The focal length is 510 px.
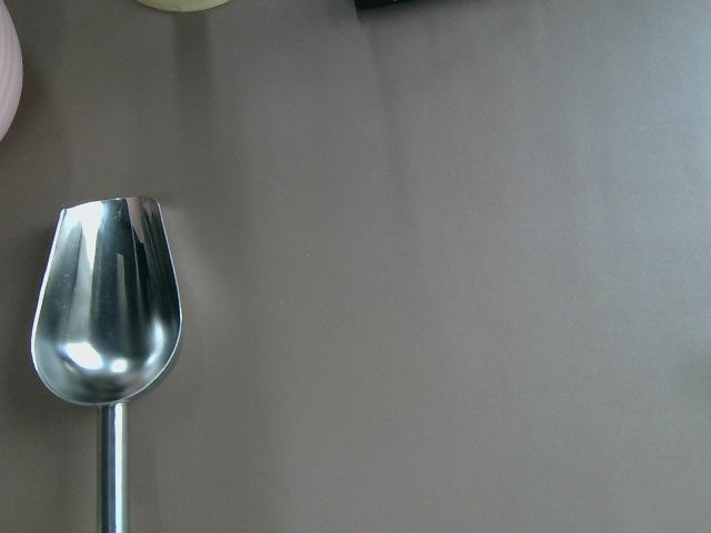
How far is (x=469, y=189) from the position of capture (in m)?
0.385

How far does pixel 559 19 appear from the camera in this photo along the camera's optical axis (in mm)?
399

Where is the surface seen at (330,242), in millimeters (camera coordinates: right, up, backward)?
(-20, 16, -381)

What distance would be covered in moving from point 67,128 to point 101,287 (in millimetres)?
128

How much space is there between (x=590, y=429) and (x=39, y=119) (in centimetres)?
46.8

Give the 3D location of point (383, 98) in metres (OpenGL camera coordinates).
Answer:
(0.021, 0.127, -0.392)

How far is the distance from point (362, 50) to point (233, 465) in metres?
0.323

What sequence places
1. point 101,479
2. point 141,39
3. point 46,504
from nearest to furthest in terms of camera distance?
1. point 101,479
2. point 46,504
3. point 141,39

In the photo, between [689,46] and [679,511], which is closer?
[679,511]

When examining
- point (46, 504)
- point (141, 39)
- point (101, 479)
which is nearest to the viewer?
point (101, 479)

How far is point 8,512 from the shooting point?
36.0cm

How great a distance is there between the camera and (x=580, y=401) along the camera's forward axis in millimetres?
370

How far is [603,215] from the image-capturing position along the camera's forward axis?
384 millimetres

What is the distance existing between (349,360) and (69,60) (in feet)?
1.026

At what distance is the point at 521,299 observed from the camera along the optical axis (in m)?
0.377

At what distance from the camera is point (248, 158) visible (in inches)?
15.22

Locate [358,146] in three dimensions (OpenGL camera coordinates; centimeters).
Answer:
(0.1, 9.0, -38.8)

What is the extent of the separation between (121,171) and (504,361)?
31.7 centimetres

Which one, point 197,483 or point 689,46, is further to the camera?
point 689,46

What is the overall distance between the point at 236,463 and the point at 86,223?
201 mm

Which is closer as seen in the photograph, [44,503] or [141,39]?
[44,503]

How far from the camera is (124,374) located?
0.349 meters

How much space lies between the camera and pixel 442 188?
0.385 metres
